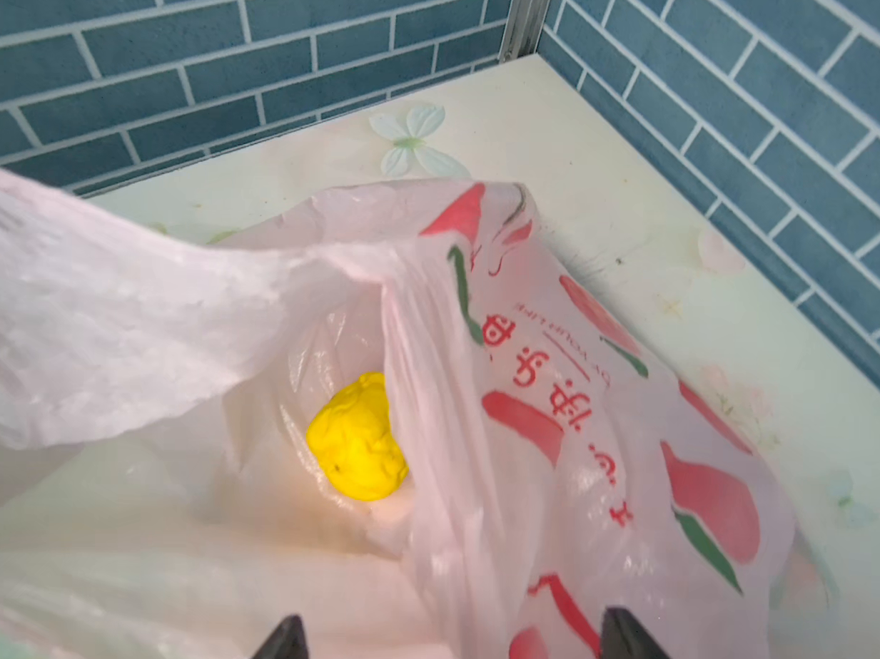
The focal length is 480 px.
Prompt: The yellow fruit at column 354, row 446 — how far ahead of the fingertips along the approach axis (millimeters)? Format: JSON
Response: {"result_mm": 161}

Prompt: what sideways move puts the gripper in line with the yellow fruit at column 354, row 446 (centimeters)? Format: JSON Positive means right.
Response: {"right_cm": -5.1}

